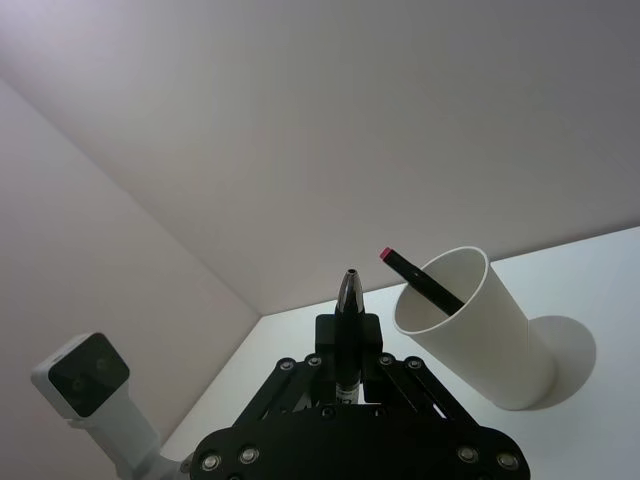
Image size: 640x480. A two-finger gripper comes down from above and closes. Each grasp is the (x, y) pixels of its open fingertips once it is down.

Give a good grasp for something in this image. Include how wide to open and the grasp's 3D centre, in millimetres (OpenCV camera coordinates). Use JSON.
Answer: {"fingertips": [[391, 293], [481, 239]], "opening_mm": 90, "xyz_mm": [93, 24, 328]}

